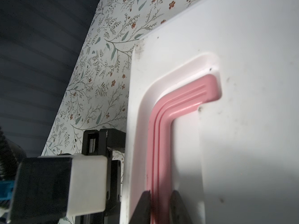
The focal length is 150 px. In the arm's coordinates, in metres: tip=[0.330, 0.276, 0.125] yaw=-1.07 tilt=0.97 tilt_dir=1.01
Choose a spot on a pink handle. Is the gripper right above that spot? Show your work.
Pink handle: at (163, 133)
Where the gripper would land: (159, 199)
Offset right in the picture ≈ 0.003 m
Offset up in the picture ≈ 0.039 m
Picture right, in the arm's axes = (cos(yaw), sin(yaw)) = (cos(-1.07), sin(-1.07)) = (0.480, -0.877)
Picture up, in the arm's axes = (-sin(yaw), cos(yaw)) = (0.877, 0.480)
Move = offset right · picture right + offset up · picture up = 0.003 · (0.480, -0.877) + 0.039 · (0.877, 0.480) = (0.036, 0.016) m
Goal = tip + move = (0.330, 0.276) + (0.036, 0.016) = (0.366, 0.292) m
Distance to move = √(0.036² + 0.016²) = 0.039 m
Lined up (within 0.02 m)? 0.039 ≥ 0.02, so no
